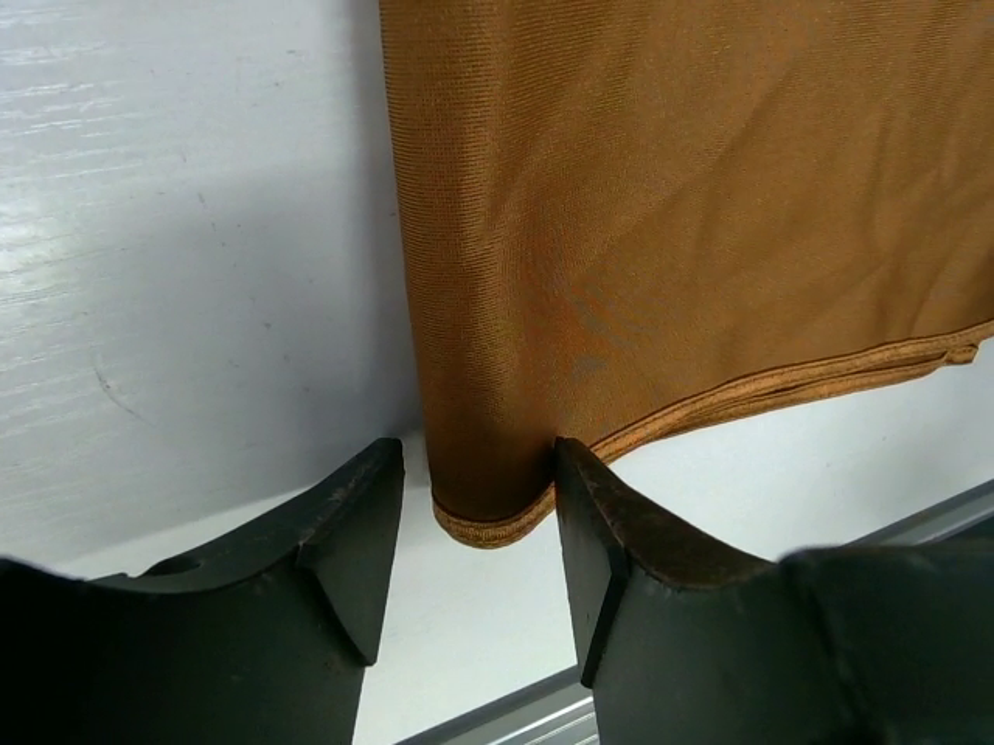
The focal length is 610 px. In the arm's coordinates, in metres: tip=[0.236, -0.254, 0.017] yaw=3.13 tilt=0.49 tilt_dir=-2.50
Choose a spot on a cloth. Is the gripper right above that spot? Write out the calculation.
Cloth: pixel (685, 216)
Going straight down, the gripper lands at: (477, 447)
Gap right in the image ≈ 0.056 m
Gap up in the image ≈ 0.048 m
Image right, in the arm's axes = (cos(yaw), sin(yaw)) = (cos(3.13), sin(3.13)) = (-1.000, 0.012)
Image up, in the arm's axes = (-sin(yaw), cos(yaw)) = (-0.012, -1.000)
Move = gap right × image right + gap up × image up = 0.056 × (-1.000, 0.012) + 0.048 × (-0.012, -1.000) = (-0.057, -0.047) m
New position = tip + move = (0.236, -0.254) + (-0.057, -0.047) = (0.179, -0.301) m
Distance to move = √((-0.057)² + (-0.047)²) = 0.074 m
Lined up (within 0.02 m)? 0.074 ≥ 0.02, so no
